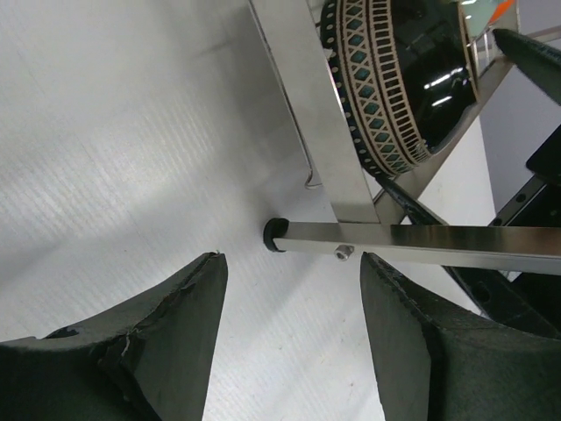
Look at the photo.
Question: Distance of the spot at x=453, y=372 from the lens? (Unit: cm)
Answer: 6.0cm

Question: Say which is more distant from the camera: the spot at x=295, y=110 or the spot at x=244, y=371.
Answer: the spot at x=244, y=371

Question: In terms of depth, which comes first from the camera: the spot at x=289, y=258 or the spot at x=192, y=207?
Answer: the spot at x=192, y=207

